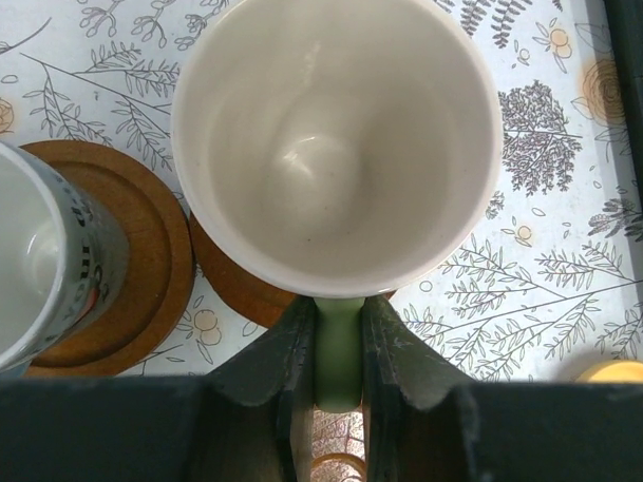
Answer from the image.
Question: Give me the range from the camera to the spot at pixel (84, 19). In inches, please. Round it. Number only.
Answer: 9

Question: what depth is the spot at pixel (493, 200) at
In inches, please. Round it. Number only.
Answer: 9

Question: Which has more distance from the camera: the spot at pixel (531, 63) or the spot at pixel (452, 123)?
Answer: spot at pixel (531, 63)

Question: What distance separates the spot at pixel (354, 369) from the camera in inches? Round it. Number only.
Answer: 5

